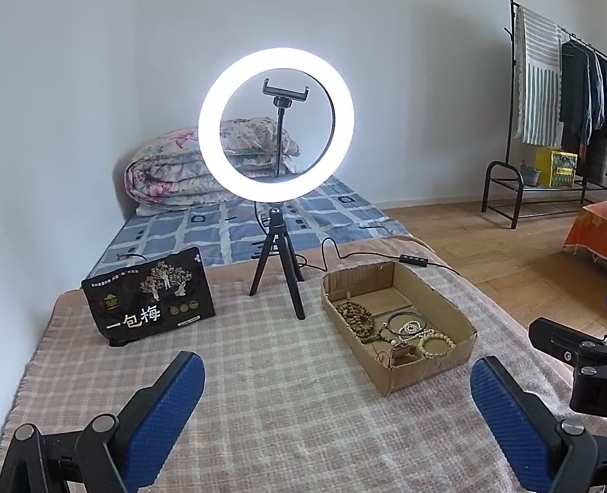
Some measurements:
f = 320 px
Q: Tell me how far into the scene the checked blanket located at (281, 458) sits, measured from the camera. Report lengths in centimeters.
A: about 33.4 cm
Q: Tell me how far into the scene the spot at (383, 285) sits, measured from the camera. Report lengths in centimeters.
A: about 64.9 cm
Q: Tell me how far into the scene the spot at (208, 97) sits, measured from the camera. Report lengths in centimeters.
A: about 41.7 cm
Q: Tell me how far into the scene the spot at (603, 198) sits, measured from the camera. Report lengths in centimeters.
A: about 213.2 cm
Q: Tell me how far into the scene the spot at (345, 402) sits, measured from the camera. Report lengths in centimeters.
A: about 40.9 cm
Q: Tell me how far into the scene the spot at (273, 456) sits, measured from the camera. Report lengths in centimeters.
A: about 33.8 cm
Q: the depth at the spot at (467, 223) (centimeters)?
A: about 183.6 cm
